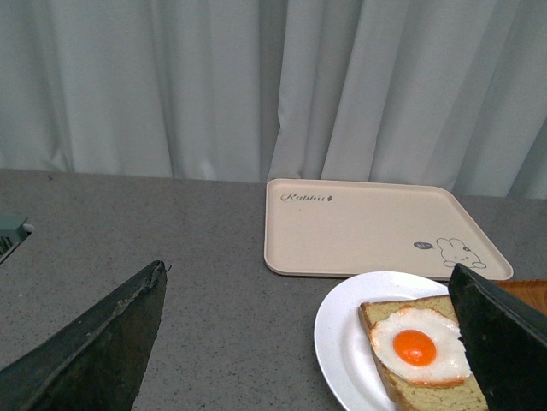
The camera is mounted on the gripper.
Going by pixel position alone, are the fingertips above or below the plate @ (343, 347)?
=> Above.
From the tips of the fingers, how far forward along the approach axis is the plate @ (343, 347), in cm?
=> 17.2 centimetres.
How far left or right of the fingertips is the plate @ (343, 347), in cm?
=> 6.8 centimetres right.
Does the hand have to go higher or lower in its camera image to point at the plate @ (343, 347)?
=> Down.
